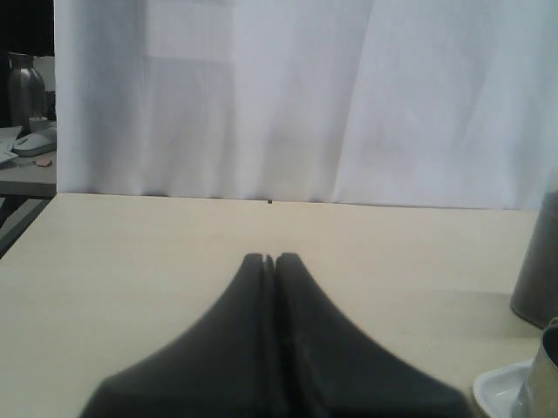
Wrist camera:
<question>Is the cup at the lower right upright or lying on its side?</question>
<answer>The cup is standing upright.</answer>
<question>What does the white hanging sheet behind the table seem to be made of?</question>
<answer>It seems to be made of fabric.</answer>
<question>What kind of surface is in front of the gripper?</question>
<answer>A pale, light wood-coloured tabletop.</answer>
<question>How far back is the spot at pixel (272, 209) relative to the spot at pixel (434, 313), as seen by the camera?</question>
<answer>0.215 meters.</answer>
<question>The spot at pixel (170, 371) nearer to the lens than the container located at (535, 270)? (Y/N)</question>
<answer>Y.</answer>
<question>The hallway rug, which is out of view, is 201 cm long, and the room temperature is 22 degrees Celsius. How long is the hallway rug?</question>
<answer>The hallway rug is 201 cm long.</answer>
